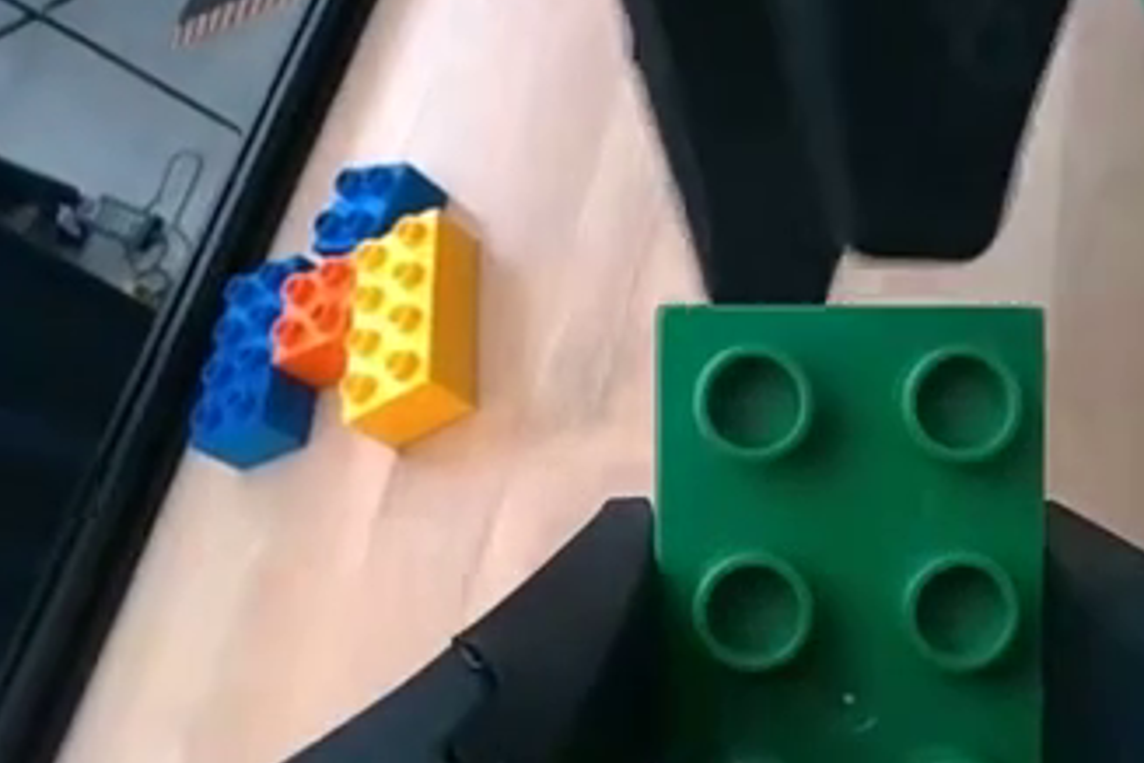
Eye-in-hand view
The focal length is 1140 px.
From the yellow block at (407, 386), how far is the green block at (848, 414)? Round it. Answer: 23 centimetres.
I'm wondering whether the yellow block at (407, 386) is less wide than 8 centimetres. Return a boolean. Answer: True
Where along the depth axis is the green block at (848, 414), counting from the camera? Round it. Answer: 9 centimetres.
